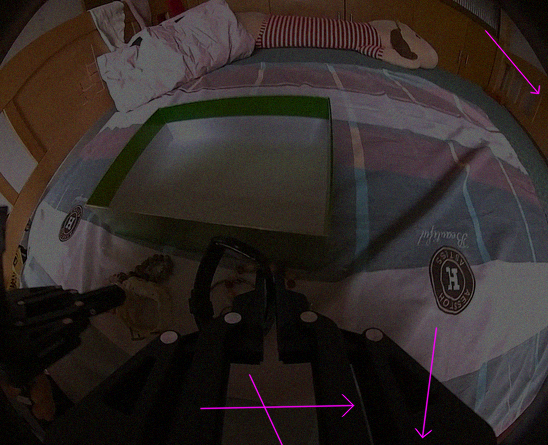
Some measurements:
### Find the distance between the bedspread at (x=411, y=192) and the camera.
Around 23.0 cm.

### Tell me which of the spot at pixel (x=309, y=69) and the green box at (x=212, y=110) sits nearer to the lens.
The green box at (x=212, y=110).

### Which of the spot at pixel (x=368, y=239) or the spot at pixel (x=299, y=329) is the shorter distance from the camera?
The spot at pixel (x=299, y=329).

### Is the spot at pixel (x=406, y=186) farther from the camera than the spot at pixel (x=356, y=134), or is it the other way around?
The spot at pixel (x=356, y=134).

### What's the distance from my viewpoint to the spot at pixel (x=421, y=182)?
Around 23.6 cm.

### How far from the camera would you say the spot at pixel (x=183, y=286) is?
Around 20.0 cm.

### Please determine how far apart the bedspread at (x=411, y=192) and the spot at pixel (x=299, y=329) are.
Around 24.9 cm.

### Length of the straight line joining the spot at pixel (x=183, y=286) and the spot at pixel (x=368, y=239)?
Around 19.9 cm.

